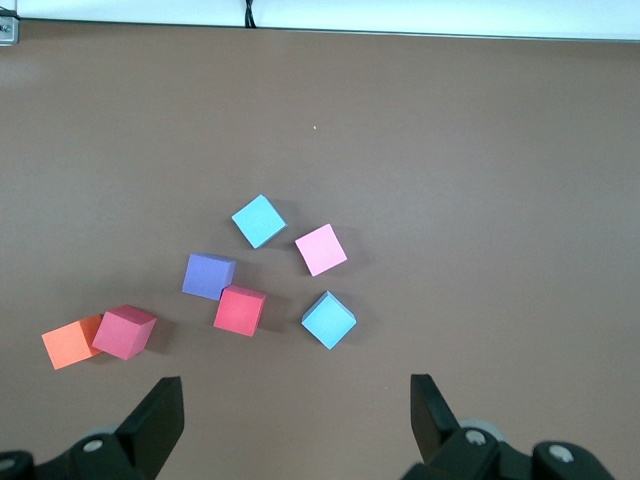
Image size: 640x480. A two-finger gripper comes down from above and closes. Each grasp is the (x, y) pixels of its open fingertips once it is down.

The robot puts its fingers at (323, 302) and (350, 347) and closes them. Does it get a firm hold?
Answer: No

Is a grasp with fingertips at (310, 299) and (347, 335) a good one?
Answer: Yes

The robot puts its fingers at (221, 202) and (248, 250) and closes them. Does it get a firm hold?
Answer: No

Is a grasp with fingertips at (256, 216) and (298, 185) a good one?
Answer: No

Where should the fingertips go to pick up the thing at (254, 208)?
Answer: [[242, 237], [282, 206]]

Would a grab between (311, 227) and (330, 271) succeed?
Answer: Yes

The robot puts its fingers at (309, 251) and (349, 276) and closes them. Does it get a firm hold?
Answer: No

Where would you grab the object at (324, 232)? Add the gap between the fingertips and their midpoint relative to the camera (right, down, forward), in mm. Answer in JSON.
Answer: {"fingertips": [[299, 260], [343, 238]], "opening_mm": 78, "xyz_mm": [-1, 12, 619]}

